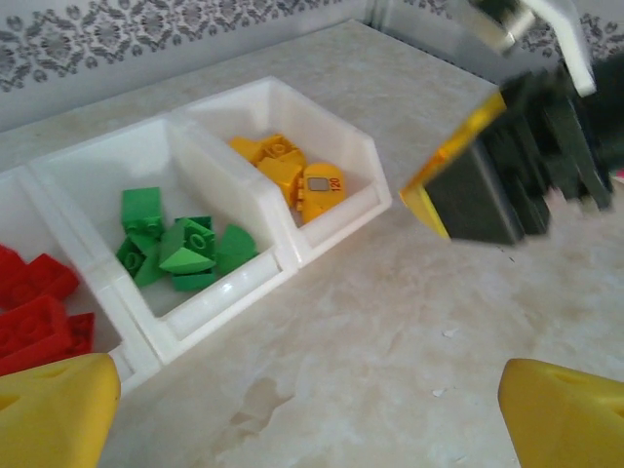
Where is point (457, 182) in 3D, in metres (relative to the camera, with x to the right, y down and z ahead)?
(0.076, -0.027, 0.190)

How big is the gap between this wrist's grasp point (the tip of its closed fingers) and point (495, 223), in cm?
14.1

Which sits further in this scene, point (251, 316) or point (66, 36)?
point (66, 36)

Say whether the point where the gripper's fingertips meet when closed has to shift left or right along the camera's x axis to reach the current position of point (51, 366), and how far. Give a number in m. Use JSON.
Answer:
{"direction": "left", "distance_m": 0.057}

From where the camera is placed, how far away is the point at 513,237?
0.620 feet

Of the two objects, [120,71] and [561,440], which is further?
[120,71]

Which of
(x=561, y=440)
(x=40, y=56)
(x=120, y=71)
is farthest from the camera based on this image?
(x=120, y=71)

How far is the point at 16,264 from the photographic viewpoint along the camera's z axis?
0.28 metres

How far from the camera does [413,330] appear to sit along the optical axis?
12.21 inches

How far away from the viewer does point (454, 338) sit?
0.31m

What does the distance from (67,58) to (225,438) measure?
1.492 feet

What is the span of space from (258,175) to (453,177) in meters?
0.15

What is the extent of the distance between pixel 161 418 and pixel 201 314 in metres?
0.07

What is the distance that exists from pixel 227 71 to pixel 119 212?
0.30m

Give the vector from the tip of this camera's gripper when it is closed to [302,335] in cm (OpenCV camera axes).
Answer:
(-0.3, 4.3, 20.6)

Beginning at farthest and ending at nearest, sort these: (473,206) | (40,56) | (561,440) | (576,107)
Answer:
(40,56)
(473,206)
(576,107)
(561,440)

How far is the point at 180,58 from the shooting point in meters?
0.54

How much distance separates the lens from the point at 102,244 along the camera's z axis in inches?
9.57

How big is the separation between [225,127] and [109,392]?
33.5 cm

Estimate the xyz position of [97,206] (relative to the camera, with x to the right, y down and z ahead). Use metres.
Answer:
(-0.184, -0.028, 0.338)

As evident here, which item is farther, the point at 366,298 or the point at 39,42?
the point at 39,42

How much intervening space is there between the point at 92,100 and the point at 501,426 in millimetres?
563

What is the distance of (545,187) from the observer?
0.18 m

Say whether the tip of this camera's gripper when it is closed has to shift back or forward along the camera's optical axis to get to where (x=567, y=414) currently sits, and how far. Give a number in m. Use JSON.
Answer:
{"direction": "back", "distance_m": 0.022}

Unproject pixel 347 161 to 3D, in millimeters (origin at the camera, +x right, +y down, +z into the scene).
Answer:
(40, -73, 369)

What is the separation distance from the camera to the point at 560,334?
31.7 centimetres

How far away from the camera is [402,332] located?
0.31m
